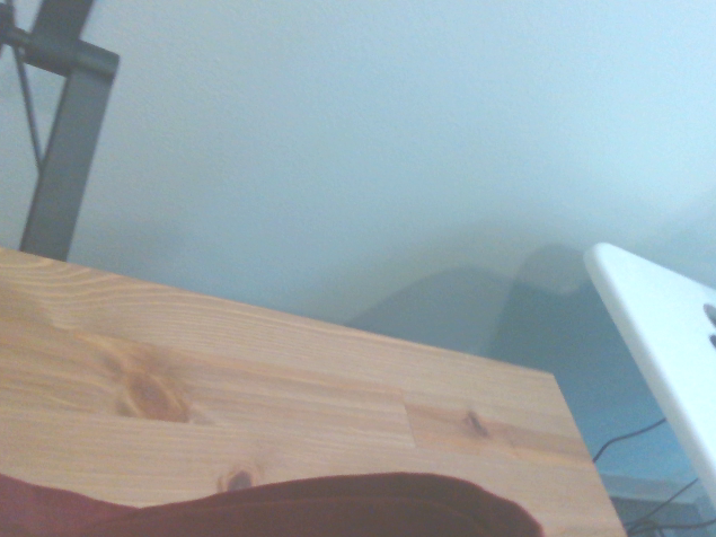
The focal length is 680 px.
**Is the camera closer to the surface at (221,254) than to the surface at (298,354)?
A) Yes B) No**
B

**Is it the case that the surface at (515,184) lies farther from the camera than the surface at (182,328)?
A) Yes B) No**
A

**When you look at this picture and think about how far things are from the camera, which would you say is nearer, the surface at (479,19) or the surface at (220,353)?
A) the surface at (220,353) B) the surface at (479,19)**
A

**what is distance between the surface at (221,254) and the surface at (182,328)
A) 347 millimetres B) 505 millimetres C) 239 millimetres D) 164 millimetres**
A

